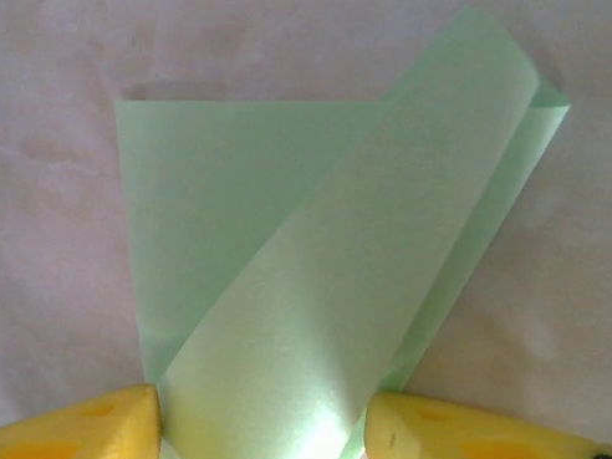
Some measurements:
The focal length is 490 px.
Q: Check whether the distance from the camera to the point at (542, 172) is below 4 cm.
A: No
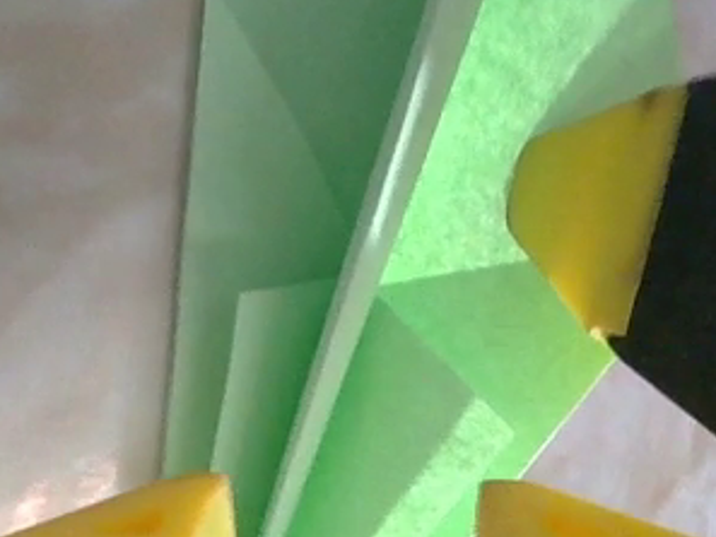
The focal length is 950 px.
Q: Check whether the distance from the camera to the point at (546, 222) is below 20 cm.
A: Yes
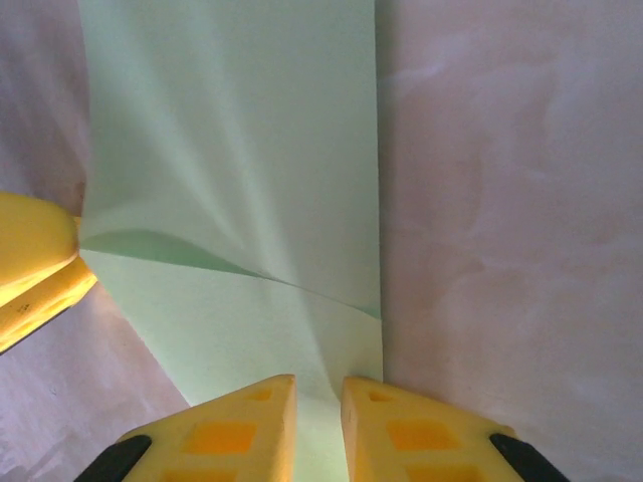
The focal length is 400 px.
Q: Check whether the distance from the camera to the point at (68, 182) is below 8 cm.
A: No
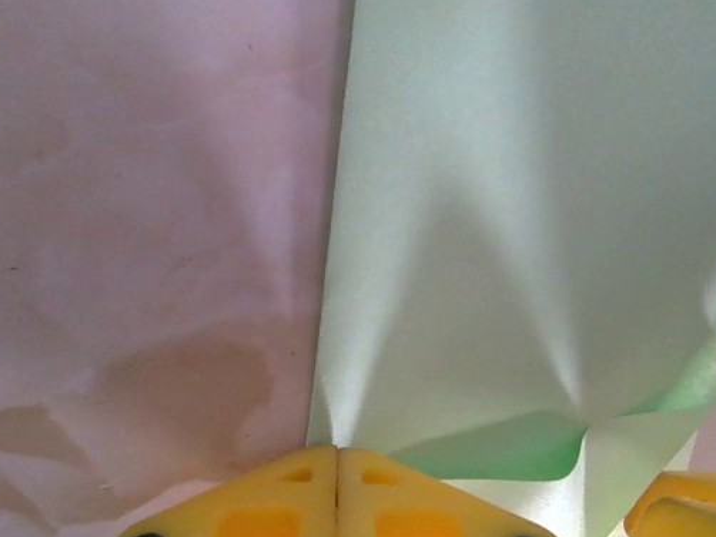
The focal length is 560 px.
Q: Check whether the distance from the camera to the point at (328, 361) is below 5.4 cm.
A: No
